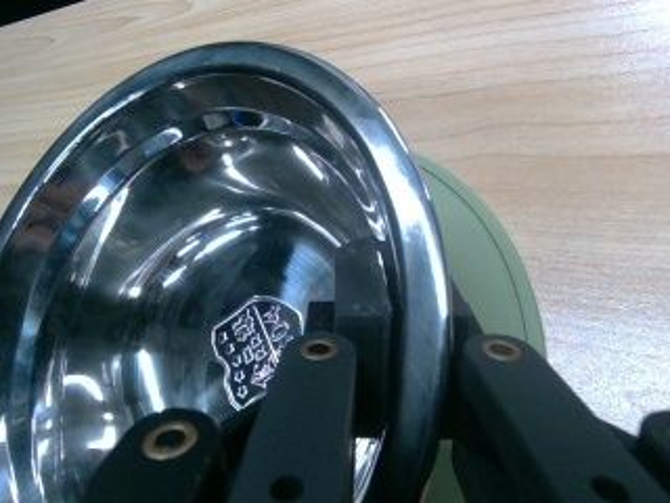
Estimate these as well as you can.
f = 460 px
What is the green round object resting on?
A light wooden surface

Depth of the green dish near 486,260 from the viewer (centimetres)?
approx. 12.2 cm

Looking at this photo, what's the depth of pixel 74,340 (centimetres)?
approx. 16.6 cm

What's the front-to-back distance from pixel 246,61 to pixel 530,103, relative to the camera (centimetres)?
approx. 2.6 cm

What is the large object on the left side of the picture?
It is a shiny metal bowl.

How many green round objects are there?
Just one

Tell me the distance from the camera to the steel bowl near 183,292. [centimetres]
approx. 16.9 cm

